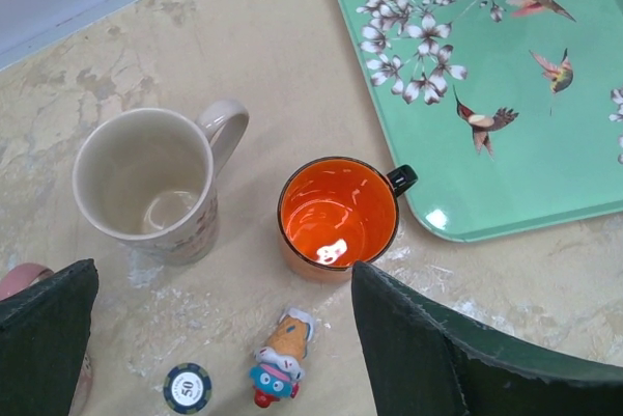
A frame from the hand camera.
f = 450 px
How far does the arm still need to advance before the fingertips are even with the orange mug at 336,205? 0.180 metres
Is the orange mug at 336,205 to the gripper's left or to its right? Right
Would moving the gripper 0.23 metres in its pointing direction leave it still before the smooth tan handle at 223,121? Reply YES or NO. NO
In the left-right direction, how far is the smooth tan handle at 223,121 from the fingers? Left by 0.009 metres
